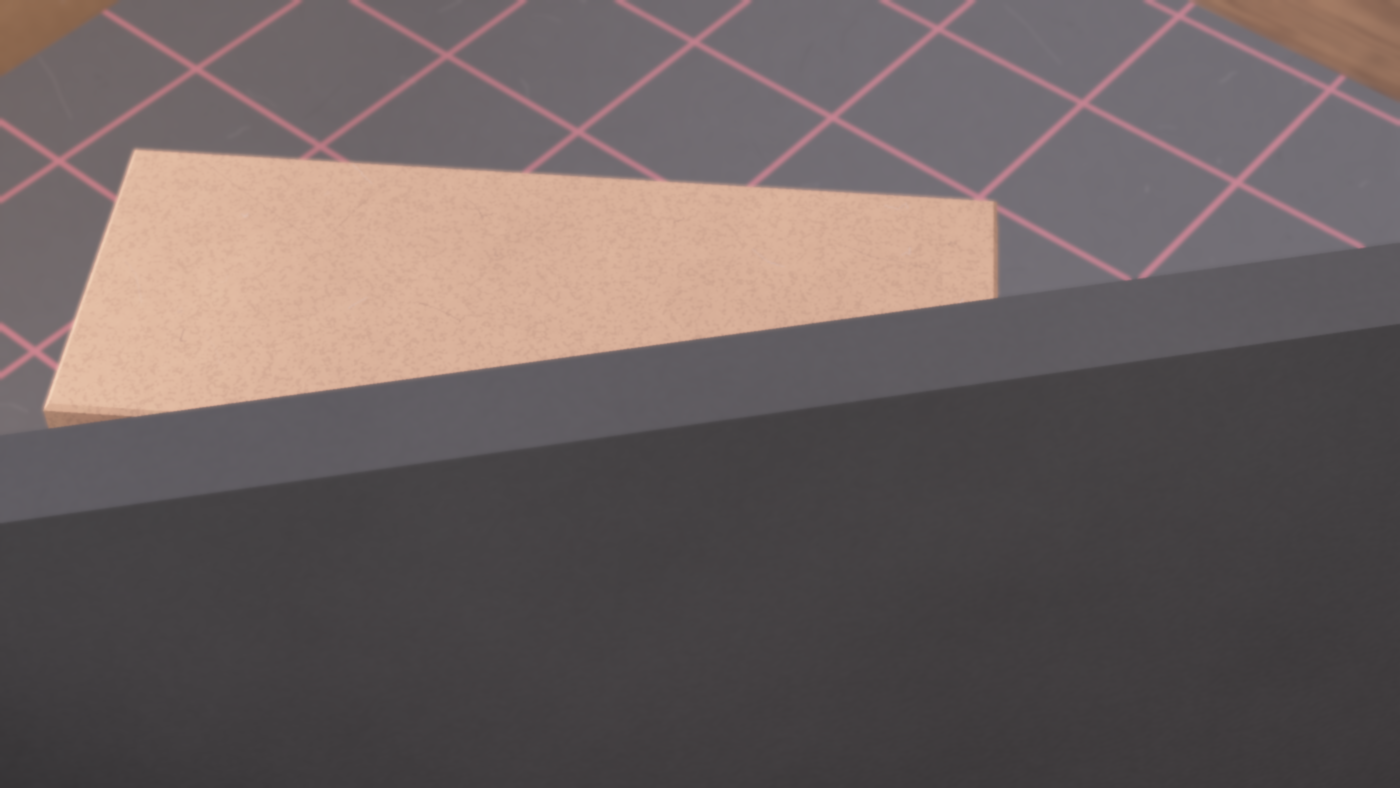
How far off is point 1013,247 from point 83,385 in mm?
222

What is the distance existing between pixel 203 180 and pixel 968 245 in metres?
0.13

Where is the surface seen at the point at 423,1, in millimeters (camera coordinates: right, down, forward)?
(-66, -93, 569)

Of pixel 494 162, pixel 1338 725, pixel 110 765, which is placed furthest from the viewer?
pixel 494 162

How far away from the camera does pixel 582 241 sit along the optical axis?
387 mm

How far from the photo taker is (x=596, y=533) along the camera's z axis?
0.20 m

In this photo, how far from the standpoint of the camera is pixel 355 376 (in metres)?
0.37

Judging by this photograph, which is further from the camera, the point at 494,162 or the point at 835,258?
the point at 494,162

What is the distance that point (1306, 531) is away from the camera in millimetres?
217

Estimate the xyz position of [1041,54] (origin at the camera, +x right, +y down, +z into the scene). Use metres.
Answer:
(0.079, -0.079, 0.557)

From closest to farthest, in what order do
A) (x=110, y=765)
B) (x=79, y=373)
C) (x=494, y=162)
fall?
(x=110, y=765), (x=79, y=373), (x=494, y=162)

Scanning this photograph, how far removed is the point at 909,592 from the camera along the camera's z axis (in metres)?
0.21

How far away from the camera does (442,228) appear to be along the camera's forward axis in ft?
1.27

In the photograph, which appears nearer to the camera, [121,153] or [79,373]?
[79,373]

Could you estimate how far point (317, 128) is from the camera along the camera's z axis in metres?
0.54

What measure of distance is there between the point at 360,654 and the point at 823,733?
48mm

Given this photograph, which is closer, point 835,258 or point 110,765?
point 110,765

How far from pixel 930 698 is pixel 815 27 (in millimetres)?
357

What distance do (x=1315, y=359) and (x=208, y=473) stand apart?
9.0cm

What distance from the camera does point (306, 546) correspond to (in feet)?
0.63

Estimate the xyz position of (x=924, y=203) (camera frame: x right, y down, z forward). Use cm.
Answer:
(3.7, -3.1, 39.3)

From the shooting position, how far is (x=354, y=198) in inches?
15.48

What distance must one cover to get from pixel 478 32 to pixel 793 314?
209mm
